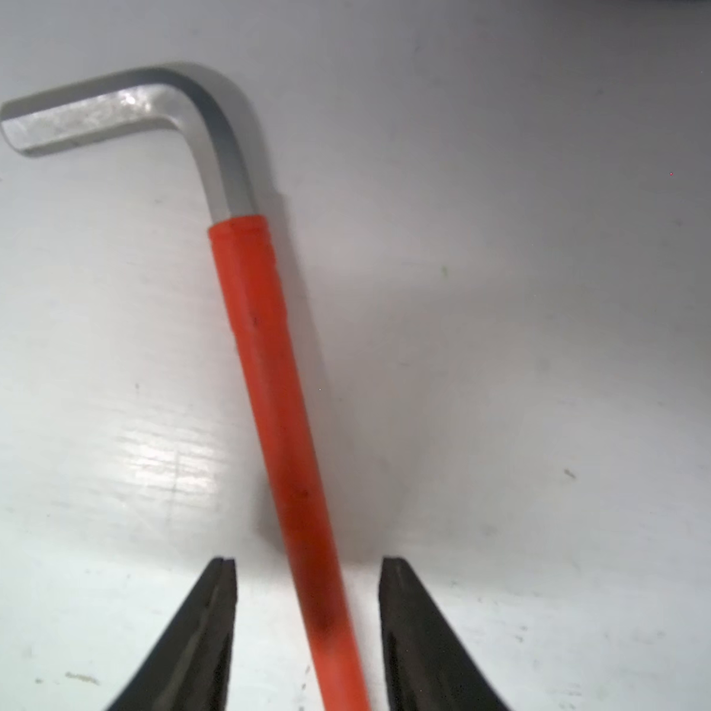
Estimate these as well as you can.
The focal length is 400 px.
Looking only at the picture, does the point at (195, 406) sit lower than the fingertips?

no

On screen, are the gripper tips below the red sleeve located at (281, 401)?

yes

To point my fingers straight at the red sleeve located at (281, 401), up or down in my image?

up

